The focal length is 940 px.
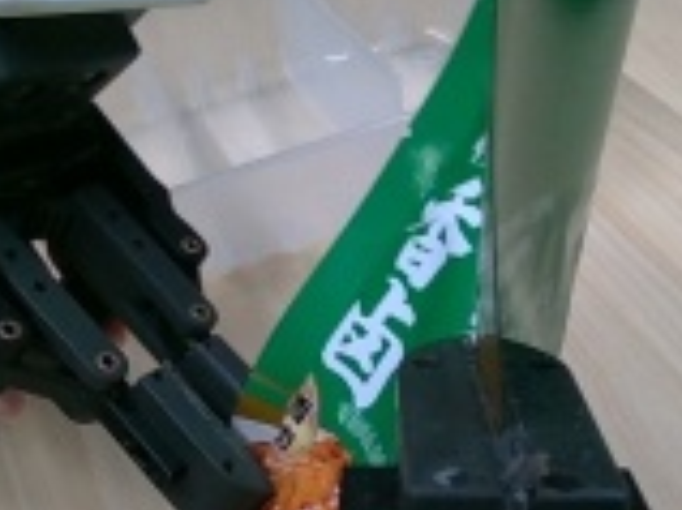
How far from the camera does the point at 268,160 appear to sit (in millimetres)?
325

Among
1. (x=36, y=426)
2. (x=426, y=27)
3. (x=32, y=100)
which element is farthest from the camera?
(x=426, y=27)

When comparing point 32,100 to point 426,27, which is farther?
point 426,27

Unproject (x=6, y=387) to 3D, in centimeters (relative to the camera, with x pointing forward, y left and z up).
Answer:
(21.3, 7.6, -3.0)

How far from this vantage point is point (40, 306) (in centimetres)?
20.9

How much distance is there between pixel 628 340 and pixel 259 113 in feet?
0.691

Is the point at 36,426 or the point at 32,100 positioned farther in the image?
the point at 36,426

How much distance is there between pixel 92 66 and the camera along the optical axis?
212mm

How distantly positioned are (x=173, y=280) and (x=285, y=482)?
69 millimetres

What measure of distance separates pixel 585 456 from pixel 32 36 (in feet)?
0.529

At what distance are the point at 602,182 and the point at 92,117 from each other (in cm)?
21.9

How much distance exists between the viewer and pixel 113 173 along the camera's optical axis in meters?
0.254

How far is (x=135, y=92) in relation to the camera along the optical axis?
43.6cm

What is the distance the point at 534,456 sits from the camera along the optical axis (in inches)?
3.16

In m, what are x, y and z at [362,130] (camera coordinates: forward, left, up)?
(0.334, -0.008, 0.043)

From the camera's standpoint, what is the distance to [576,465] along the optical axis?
7.8 centimetres

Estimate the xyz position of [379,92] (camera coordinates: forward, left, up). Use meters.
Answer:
(0.360, -0.015, 0.061)

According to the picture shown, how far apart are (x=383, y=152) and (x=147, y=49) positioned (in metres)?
0.143

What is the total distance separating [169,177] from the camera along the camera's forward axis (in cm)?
41.2

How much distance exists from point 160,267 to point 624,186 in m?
0.215

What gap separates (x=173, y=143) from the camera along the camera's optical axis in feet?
1.420

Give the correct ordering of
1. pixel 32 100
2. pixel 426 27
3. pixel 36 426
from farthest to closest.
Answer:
pixel 426 27 > pixel 36 426 > pixel 32 100
